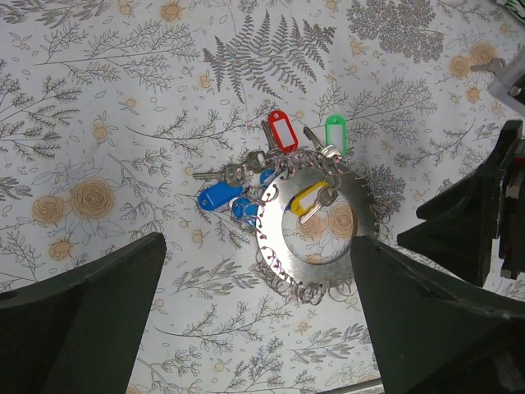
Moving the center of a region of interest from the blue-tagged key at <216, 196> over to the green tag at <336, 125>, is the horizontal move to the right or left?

right

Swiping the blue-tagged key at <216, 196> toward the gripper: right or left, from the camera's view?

right

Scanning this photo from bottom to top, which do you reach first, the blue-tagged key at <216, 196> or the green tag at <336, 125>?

the blue-tagged key

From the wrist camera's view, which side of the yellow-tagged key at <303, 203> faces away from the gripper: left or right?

right

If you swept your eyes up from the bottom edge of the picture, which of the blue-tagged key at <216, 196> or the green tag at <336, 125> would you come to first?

the blue-tagged key

